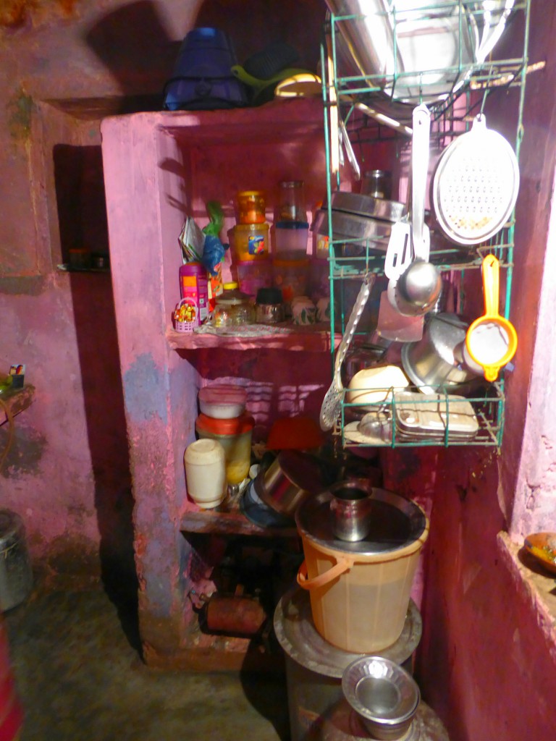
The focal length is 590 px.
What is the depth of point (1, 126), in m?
1.554
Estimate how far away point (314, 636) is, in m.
1.240
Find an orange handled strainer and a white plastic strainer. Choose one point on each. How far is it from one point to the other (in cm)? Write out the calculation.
Orange handled strainer: pixel (491, 328), depth ~ 89.1 cm
White plastic strainer: pixel (475, 185), depth ~ 85.9 cm
Difference in the image plane ~ 20.8 cm
Depth difference = 89.1 - 85.9 = 3.2 cm
Total distance = sqrt(difference in the image plane**2 + depth difference**2) = sqrt(20.8**2 + 3.2**2) = 21.0 cm
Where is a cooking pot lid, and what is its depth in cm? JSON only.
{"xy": [323, 650], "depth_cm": 120.8}
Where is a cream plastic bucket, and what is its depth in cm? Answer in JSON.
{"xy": [361, 572], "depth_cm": 111.3}
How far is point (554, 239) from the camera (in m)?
0.845
